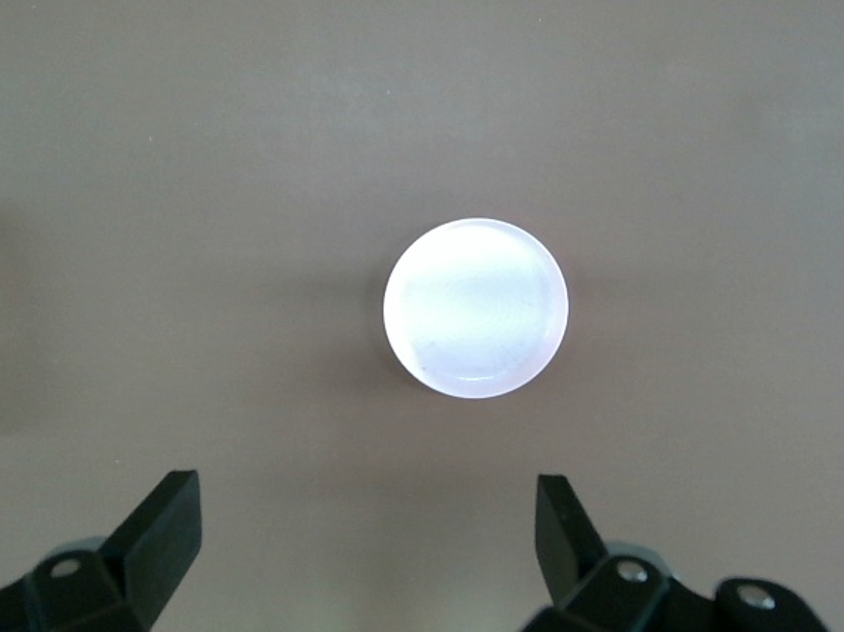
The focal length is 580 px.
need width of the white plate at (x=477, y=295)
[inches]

Best guess: 7.3 inches.

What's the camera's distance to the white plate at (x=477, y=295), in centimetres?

It's about 58.9 centimetres away.

